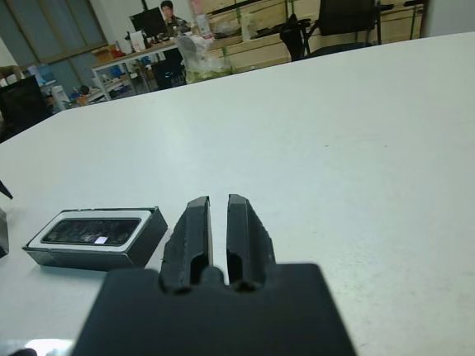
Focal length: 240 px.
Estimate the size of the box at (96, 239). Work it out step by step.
Actual size: about 11.1 cm
Edges: (29, 241), (161, 238)
Size in the image = sqrt((161 - 29)^2 + (241 - 238)^2) = 132 px
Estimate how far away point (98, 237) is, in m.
0.184
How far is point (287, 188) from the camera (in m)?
0.207
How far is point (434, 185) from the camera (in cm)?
16.9
